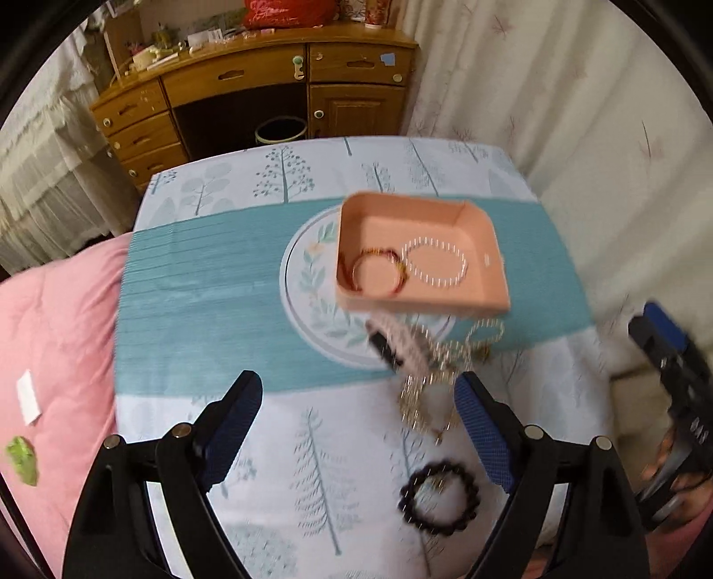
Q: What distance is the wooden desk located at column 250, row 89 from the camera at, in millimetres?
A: Depth: 707 mm.
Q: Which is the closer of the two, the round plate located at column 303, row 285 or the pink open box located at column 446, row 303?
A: Pretty sure it's the pink open box.
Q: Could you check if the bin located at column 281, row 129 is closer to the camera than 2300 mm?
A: Yep
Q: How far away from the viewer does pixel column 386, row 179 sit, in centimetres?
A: It's about 36.0 cm away.
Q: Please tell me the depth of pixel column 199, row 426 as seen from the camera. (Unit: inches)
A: Looks like 2.8 in.
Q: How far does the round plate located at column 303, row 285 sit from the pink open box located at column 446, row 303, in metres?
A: Around 0.148 m, point to point.
